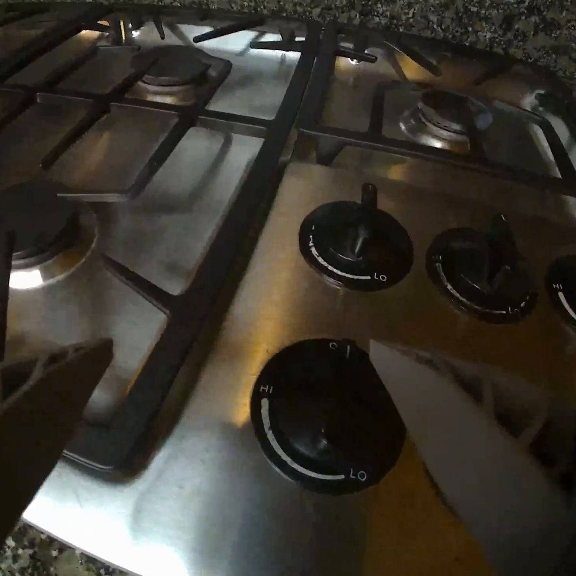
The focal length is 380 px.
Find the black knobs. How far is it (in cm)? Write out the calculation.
Pixel: (325, 422)
Opposite edges: (287, 345), (360, 490)
Size in the image = √((360 − 287)² + (490 − 345)²) = 162 px
Real size ≈ 6.8 cm
Distance from the camera = focal length × real size ÷ size in the image = 380 × 6.8 ÷ 162 = 16.0 cm
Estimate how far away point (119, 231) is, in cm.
25.3
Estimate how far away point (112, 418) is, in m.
0.144
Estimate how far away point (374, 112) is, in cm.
28.8
